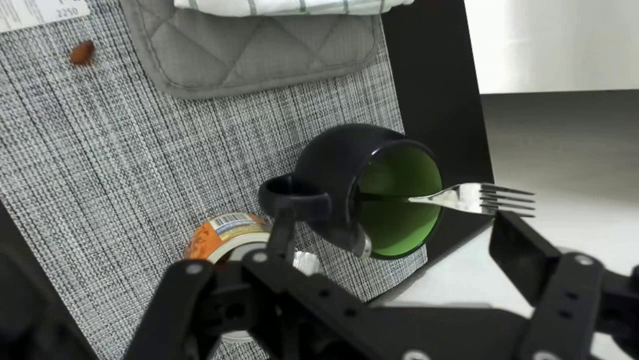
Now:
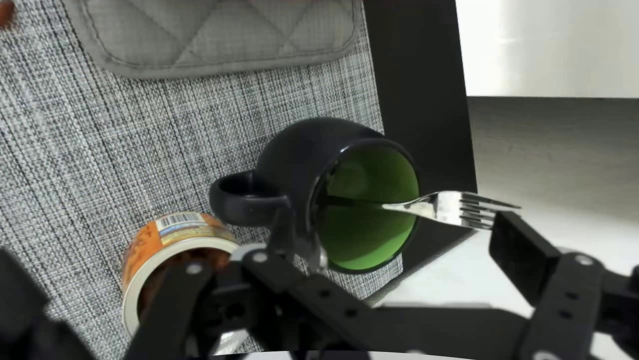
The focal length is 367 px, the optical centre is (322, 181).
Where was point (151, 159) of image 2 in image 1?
[203, 168]
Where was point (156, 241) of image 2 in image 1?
[215, 238]
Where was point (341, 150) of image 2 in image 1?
[373, 152]
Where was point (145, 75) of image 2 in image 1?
[197, 95]
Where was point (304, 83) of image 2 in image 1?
[331, 93]
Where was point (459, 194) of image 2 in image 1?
[478, 185]
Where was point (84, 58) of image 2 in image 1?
[148, 84]
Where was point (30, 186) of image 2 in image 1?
[107, 195]
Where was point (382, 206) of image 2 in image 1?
[408, 199]
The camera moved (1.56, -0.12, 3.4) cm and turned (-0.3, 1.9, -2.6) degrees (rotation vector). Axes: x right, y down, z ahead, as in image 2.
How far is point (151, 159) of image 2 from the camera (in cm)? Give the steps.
Same point in image 1: (203, 168)
Lens distortion: small
Without the rotation = (203, 168) rotated by (0.3, -1.9, 2.6) degrees = (190, 160)
Shift in x = 190 - 151 = 39 px
Pixels from centre = 190 - 322 = -132 px
Depth = (focal length * move right - pixels from centre * move ahead) / shift = (367 * 1.56 - (-132) * 3.4) / 39 = (572.52 - (-448.8)) / 39 = 1021.32 / 39 = 26.2 cm
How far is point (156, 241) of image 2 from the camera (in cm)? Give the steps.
Same point in image 1: (215, 238)
Lens distortion: small
Without the rotation = (215, 238) rotated by (0.3, -1.9, 2.6) degrees = (199, 231)
Shift in x = 199 - 156 = 43 px
Pixels from centre = 199 - 322 = -123 px
Depth = (focal length * move right - pixels from centre * move ahead) / shift = (367 * 1.56 - (-123) * 3.4) / 43 = (572.52 - (-418.2)) / 43 = 990.72 / 43 = 23.0 cm
